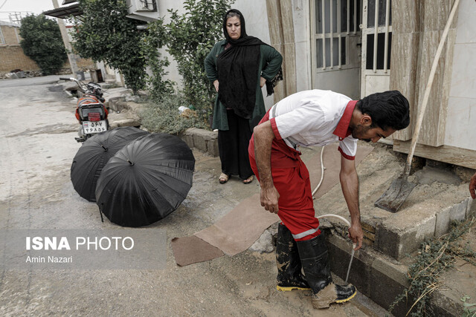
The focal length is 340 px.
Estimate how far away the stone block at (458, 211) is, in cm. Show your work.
Endpoints: (465, 198), (460, 221)
True span ≈ 18.1 cm
Span in pixels = sqrt((465 - 460)^2 + (221 - 198)^2) = 24 px
Distance from the camera = focal length * true span / span in pixels = 340 * 18.1 / 24 = 256.4 cm
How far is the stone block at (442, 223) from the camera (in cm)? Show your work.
Endpoints: (443, 208), (441, 235)
True span ≈ 20.2 cm
Span in pixels = sqrt((443 - 441)^2 + (235 - 208)^2) = 27 px
Distance from the camera = focal length * true span / span in pixels = 340 * 20.2 / 27 = 254.4 cm
